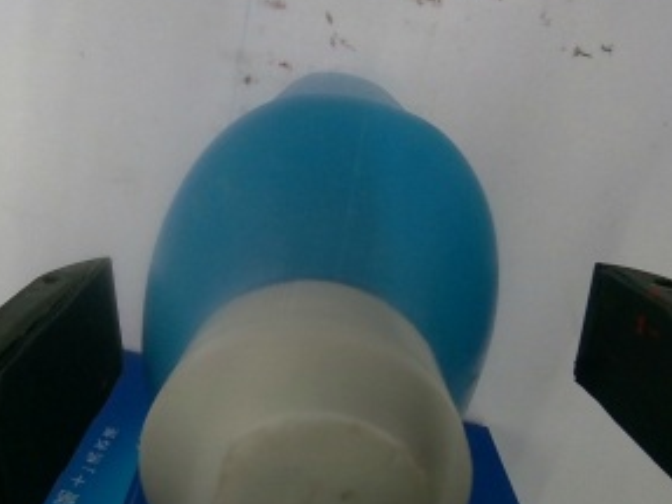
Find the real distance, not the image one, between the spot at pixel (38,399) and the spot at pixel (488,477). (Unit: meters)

Approximately 0.219 meters.

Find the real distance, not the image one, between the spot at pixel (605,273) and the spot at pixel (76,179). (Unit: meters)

Approximately 0.221 meters.

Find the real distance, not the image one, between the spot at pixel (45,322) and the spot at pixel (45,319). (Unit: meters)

Approximately 0.001 meters.

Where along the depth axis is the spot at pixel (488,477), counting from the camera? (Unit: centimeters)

Approximately 23.7 centimeters.

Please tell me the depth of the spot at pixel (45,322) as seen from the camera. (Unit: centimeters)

Approximately 6.8 centimeters.

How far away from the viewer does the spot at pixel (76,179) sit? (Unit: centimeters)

Approximately 23.0 centimeters.

